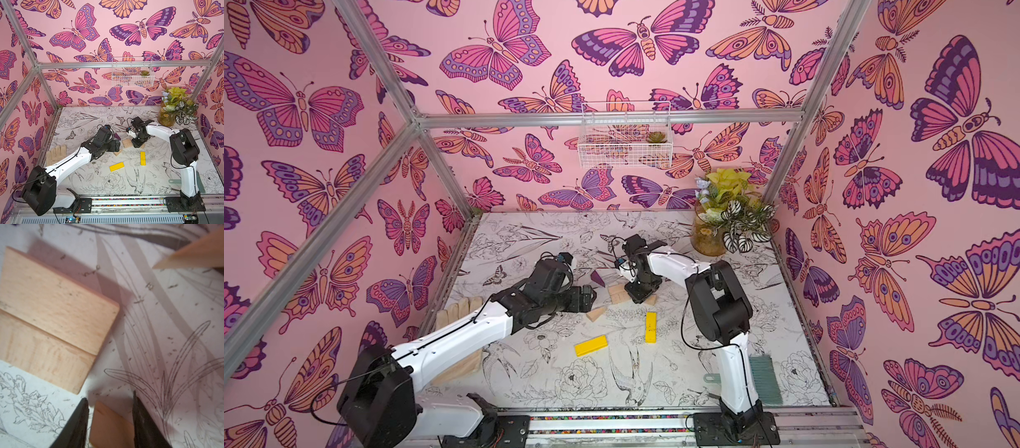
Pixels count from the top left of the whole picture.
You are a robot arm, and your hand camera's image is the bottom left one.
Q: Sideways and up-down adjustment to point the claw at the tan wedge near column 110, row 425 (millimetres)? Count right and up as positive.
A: (0, -6)
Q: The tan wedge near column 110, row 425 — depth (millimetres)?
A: 89
